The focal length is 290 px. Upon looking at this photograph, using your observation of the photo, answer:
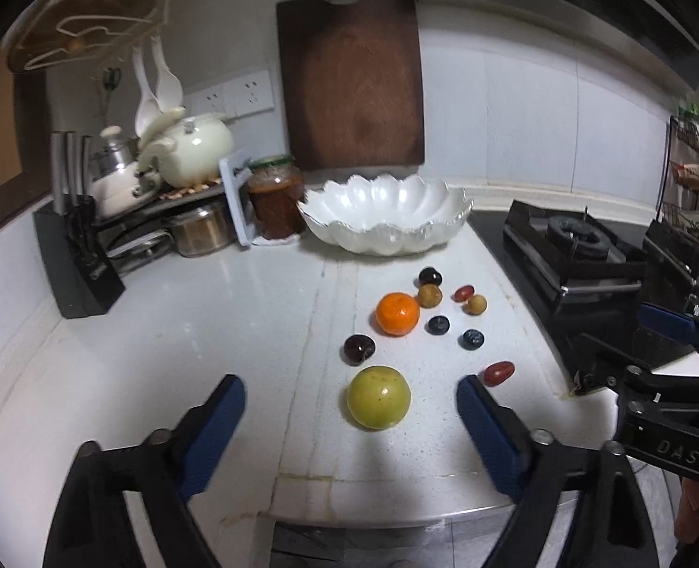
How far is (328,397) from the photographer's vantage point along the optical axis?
0.771 ft

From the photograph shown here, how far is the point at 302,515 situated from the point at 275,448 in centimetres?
6.1

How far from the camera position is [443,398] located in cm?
22.2

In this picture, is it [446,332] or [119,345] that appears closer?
[446,332]

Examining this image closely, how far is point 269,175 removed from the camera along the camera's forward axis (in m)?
0.449

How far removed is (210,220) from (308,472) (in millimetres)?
445

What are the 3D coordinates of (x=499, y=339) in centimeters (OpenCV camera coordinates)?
(15.5, 5.6, 26.7)

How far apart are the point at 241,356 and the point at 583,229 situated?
1.742ft

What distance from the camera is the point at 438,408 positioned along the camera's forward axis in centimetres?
21.4

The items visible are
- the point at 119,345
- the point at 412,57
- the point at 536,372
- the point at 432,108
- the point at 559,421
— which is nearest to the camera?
the point at 559,421

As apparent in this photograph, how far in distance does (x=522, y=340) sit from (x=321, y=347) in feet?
0.694

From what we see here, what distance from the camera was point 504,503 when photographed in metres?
0.136

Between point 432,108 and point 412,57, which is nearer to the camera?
point 412,57

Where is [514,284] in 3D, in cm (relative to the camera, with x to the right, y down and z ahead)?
(21.9, -0.1, 34.0)

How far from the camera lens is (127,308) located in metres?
0.387

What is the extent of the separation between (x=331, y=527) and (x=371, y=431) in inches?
3.28

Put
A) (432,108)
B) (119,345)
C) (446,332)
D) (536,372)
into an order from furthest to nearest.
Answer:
(432,108), (119,345), (446,332), (536,372)

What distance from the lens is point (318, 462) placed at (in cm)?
18.5

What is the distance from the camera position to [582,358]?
0.215 m

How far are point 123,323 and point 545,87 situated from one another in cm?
94.1

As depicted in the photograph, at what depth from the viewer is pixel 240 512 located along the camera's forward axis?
149mm

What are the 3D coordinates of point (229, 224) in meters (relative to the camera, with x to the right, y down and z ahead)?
(-0.227, -0.114, 0.509)
